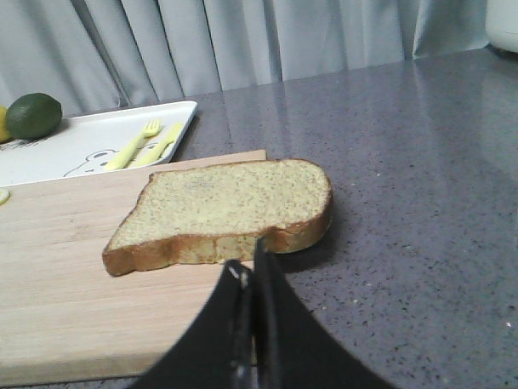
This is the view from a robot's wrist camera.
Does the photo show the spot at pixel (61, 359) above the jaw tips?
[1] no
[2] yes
1
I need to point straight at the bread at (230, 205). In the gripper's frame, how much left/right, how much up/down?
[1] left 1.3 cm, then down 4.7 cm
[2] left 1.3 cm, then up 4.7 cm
1
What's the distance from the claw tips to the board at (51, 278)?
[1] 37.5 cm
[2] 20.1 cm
2
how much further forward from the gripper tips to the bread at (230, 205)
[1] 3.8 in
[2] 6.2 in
2
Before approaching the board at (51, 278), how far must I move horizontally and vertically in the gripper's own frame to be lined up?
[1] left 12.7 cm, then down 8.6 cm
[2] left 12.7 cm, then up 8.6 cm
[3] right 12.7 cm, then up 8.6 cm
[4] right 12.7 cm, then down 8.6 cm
1
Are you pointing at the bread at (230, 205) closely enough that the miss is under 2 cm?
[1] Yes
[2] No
2
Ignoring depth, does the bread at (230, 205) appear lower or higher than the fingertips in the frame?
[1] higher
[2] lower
1
